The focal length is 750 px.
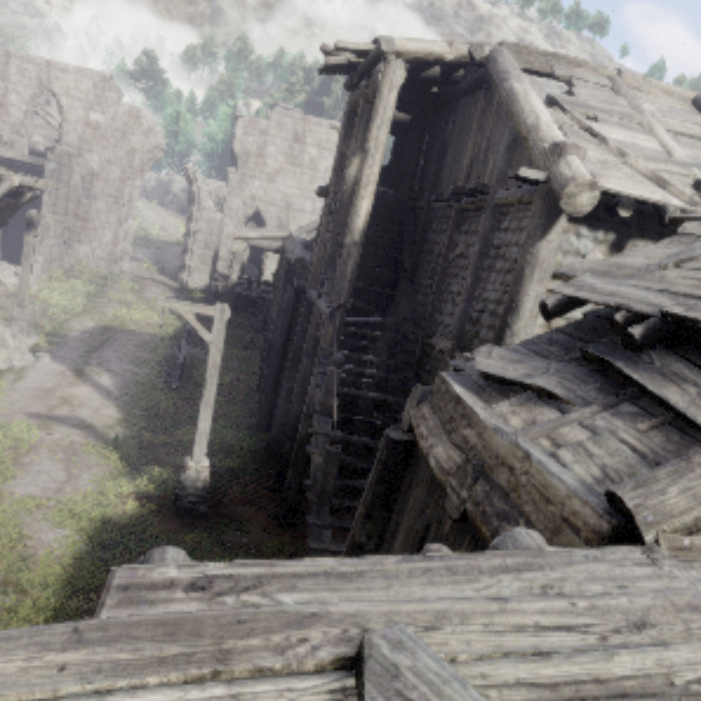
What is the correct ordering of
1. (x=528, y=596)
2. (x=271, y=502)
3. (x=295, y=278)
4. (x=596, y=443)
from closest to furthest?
(x=528, y=596), (x=596, y=443), (x=271, y=502), (x=295, y=278)

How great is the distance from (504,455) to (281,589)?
299 cm

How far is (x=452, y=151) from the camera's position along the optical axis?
59.5 feet

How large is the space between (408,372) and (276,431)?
6.12m

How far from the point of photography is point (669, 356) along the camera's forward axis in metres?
6.04

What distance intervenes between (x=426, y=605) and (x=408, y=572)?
34cm

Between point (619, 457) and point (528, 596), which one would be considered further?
point (619, 457)

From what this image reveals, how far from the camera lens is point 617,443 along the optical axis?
5129 millimetres

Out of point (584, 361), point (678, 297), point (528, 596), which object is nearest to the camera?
point (528, 596)

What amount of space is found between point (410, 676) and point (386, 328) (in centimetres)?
1856

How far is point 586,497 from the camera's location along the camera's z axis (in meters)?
4.37

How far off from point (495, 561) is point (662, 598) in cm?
76

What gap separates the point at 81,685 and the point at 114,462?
1715 centimetres

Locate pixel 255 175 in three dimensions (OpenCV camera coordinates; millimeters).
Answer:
(-5541, -9990, 46049)

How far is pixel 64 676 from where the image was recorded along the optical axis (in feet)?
8.31

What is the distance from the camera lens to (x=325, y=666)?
2605 millimetres

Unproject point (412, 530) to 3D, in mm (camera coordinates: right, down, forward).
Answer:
(656, 1894, 7641)

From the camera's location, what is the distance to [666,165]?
506 inches

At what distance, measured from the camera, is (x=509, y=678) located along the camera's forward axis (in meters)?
2.45

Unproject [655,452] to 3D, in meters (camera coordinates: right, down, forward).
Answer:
(2.04, 0.70, 4.96)

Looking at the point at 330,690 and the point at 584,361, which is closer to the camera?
the point at 330,690

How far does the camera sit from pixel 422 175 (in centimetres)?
2087
